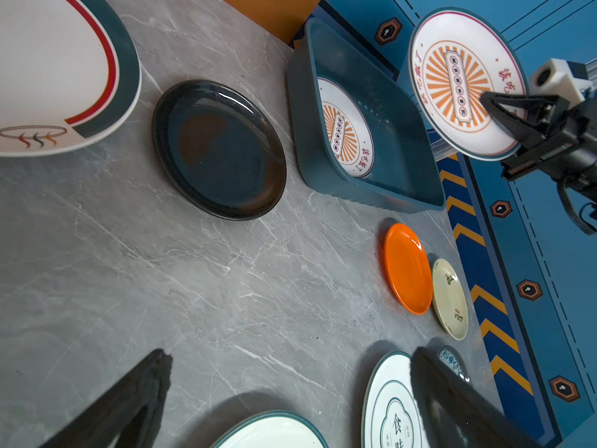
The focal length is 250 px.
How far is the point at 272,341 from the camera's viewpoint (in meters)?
0.259

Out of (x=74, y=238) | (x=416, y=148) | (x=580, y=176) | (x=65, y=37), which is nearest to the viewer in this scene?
(x=74, y=238)

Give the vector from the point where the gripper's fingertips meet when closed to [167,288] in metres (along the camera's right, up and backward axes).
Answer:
(-0.106, -0.001, -0.113)

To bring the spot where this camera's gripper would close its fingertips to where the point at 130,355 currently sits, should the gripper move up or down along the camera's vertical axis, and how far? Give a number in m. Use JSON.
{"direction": "down", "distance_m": 0.040}

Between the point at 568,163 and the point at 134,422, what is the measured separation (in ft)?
1.437

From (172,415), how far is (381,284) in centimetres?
32.6

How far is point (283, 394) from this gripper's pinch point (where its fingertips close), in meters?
0.191

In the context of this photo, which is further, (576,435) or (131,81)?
(576,435)

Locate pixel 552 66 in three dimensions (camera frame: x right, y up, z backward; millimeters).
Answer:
(322, 187, -327)

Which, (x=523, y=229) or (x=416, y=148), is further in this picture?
(x=523, y=229)

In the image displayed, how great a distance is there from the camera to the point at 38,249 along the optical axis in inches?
6.40

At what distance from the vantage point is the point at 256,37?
376 mm

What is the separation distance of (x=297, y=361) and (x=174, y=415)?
0.409 feet

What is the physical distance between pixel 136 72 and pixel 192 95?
0.051 metres

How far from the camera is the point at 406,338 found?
0.421 metres

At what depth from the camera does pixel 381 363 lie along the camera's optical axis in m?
0.336

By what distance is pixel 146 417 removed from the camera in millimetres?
79

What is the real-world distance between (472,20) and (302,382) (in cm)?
46.0

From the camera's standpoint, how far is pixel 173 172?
0.222 m

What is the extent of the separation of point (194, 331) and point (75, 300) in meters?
0.086

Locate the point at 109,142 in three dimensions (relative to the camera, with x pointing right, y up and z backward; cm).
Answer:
(-16.3, 6.5, -20.9)

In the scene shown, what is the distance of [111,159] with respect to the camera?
0.677 feet

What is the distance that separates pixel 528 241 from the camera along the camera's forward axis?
0.643 metres

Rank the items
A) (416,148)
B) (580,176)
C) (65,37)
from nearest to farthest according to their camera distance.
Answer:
(65,37) → (580,176) → (416,148)

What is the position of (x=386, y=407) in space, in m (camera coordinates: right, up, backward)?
(0.115, -0.224, -0.337)

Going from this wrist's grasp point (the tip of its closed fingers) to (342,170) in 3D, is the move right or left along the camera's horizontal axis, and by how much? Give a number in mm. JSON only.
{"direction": "right", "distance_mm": 54}

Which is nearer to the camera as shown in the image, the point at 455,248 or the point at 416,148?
the point at 416,148
